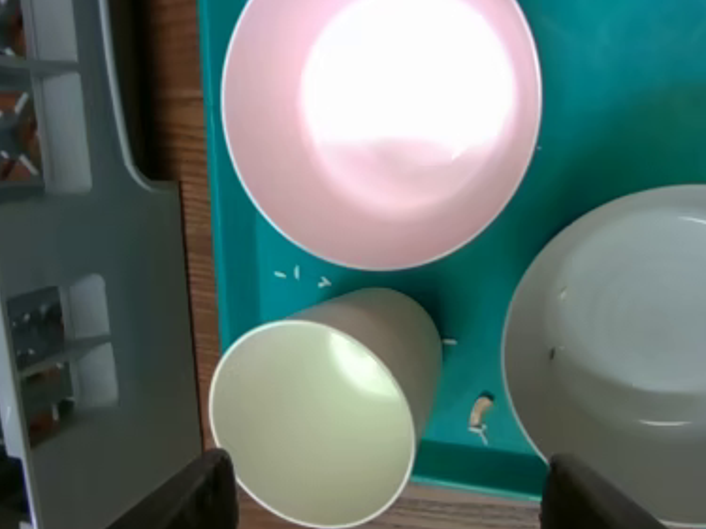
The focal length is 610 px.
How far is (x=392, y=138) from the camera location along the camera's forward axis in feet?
0.85

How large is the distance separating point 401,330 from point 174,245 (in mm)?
135

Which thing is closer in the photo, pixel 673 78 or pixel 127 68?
pixel 673 78

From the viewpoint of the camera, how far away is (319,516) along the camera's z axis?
0.709ft

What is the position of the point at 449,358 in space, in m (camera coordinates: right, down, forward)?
(0.044, 0.043, 0.275)

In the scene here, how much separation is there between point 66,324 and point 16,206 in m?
0.06

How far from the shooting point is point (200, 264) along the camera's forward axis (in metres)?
0.32

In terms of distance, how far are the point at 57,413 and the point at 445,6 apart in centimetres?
23.0

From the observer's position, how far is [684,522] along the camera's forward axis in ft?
0.67

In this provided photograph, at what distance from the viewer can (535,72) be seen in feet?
0.63

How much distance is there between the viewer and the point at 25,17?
0.796 feet

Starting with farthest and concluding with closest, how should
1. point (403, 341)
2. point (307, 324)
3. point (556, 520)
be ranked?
point (403, 341), point (307, 324), point (556, 520)

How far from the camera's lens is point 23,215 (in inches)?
9.25

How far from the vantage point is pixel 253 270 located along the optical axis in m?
0.30

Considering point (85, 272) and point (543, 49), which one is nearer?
point (543, 49)

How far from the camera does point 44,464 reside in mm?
248

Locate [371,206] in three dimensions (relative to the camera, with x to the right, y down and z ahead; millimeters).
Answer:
(8, -25, 263)

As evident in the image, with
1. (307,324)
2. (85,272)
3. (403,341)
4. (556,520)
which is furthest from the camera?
(85,272)

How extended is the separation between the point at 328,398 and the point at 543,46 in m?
0.17

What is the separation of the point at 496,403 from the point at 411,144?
12.1 centimetres

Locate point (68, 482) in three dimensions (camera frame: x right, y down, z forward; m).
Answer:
(-0.118, 0.091, 0.260)

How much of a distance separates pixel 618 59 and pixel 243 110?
0.476 ft

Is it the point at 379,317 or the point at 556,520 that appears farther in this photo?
the point at 379,317
